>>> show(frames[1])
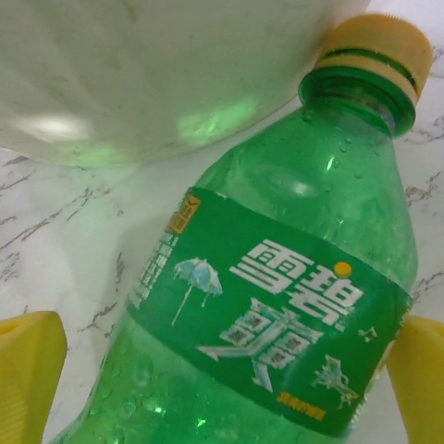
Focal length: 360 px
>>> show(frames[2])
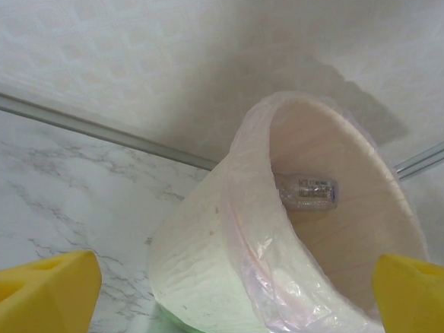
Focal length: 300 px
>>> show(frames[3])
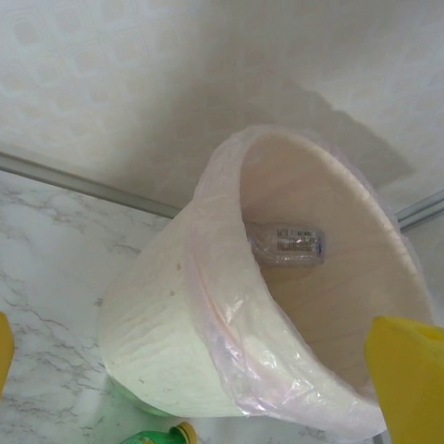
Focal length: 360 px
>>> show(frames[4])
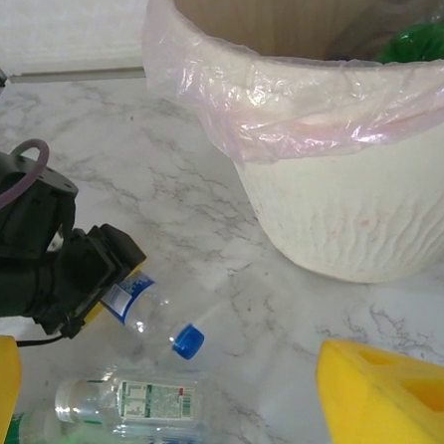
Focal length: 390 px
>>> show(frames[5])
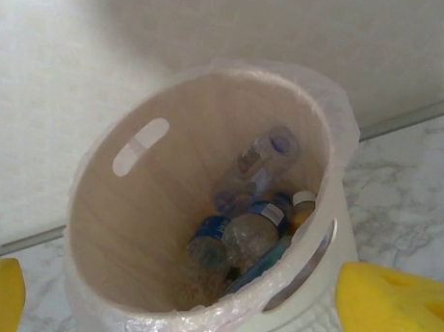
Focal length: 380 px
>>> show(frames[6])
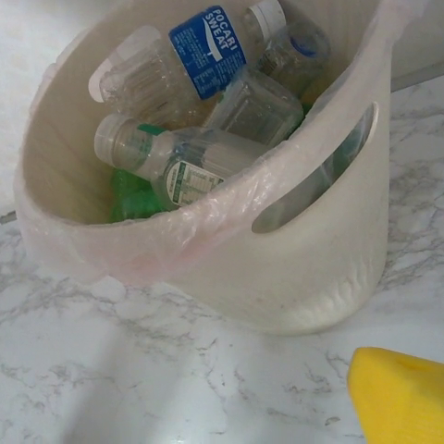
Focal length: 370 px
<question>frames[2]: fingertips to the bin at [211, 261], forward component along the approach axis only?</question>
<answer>around 15.4 centimetres</answer>
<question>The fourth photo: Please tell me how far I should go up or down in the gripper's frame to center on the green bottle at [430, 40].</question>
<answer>up by 6.5 centimetres</answer>
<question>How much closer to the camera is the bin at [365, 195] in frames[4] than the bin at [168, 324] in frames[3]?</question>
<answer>8.2 centimetres</answer>
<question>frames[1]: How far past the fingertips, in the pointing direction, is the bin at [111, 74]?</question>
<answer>around 1.1 centimetres</answer>
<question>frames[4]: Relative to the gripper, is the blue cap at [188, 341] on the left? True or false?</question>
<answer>false</answer>
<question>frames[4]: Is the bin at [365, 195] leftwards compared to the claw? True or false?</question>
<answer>false</answer>
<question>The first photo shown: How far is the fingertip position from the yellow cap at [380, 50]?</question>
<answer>around 8.1 centimetres</answer>
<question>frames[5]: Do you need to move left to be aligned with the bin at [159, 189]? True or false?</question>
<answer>true</answer>
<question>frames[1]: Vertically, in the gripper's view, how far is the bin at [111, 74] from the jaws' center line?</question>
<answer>up by 6.2 centimetres</answer>
